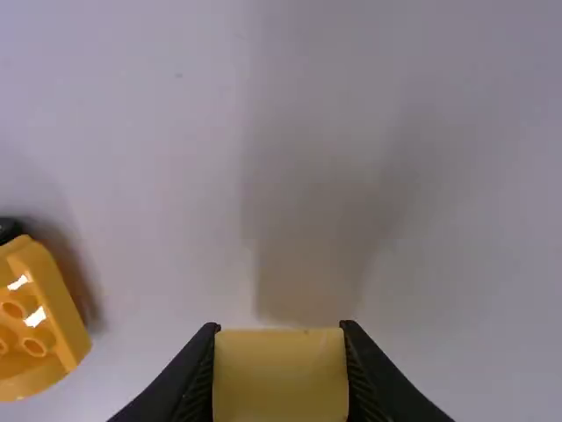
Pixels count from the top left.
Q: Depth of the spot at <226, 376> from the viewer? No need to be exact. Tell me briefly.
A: About 8 centimetres from the camera.
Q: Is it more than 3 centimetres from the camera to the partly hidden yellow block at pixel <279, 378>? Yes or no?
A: Yes.
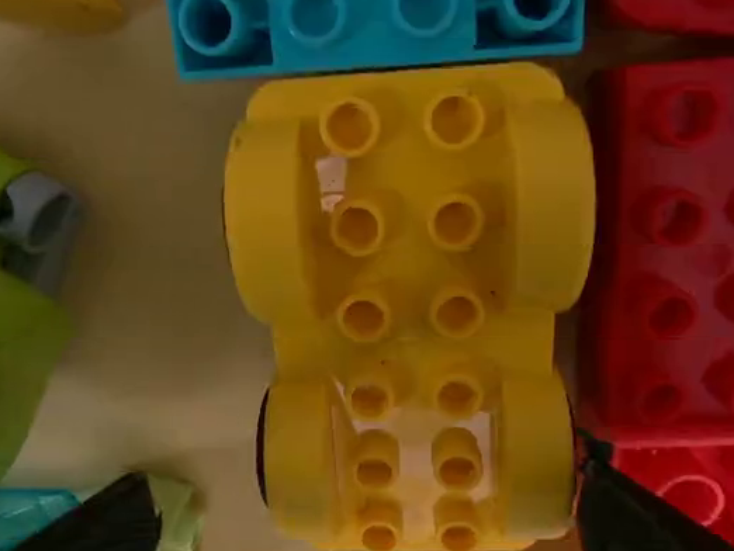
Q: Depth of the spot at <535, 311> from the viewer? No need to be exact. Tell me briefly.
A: About 9 centimetres from the camera.
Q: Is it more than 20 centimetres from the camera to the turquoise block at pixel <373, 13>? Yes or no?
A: No.
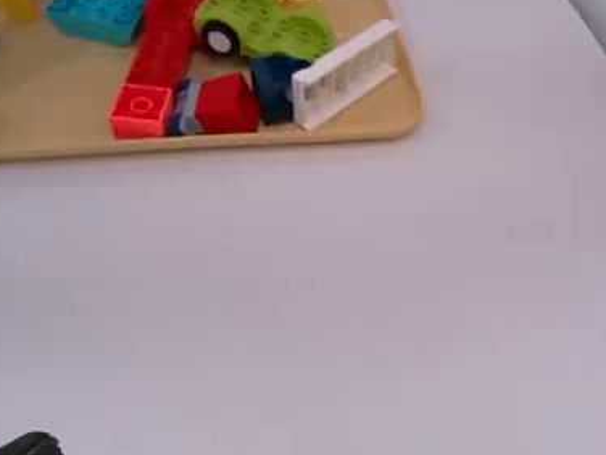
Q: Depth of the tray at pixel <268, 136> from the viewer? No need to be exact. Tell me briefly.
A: About 41 centimetres from the camera.
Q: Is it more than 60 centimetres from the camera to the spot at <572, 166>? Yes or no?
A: No.
